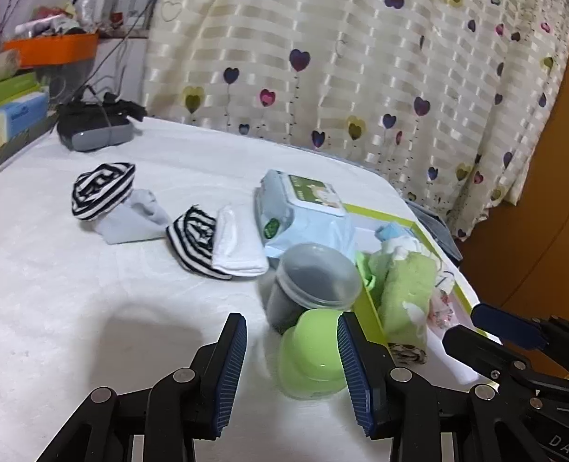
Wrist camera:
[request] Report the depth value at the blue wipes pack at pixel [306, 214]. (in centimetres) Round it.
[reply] 28 centimetres
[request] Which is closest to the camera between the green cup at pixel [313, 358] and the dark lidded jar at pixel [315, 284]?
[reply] the green cup
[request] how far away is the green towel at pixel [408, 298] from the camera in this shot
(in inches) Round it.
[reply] 10 inches
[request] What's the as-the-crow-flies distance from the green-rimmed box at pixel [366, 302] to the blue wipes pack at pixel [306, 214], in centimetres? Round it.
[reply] 10 centimetres
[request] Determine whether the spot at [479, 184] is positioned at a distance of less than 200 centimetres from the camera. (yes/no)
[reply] yes
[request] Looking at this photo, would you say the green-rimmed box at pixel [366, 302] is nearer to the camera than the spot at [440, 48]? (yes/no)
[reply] yes
